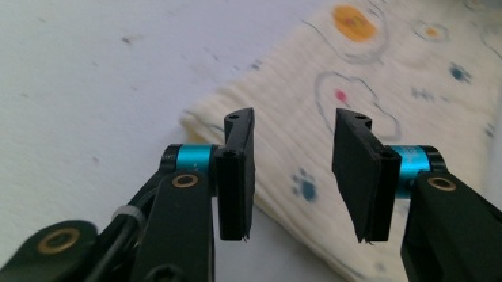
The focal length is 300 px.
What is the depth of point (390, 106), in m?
0.20
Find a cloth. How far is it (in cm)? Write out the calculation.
Pixel: (385, 72)
Edge pixels: (295, 33), (481, 188)
Size in pixels = sqrt((481 - 295)^2 + (188 - 33)^2) = 242 px
True size: about 15.7 cm
Distance from the camera = focal length * true size / size in pixels = 300 * 15.7 / 242 = 19.5 cm
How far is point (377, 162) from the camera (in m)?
0.07
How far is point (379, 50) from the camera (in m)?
0.23
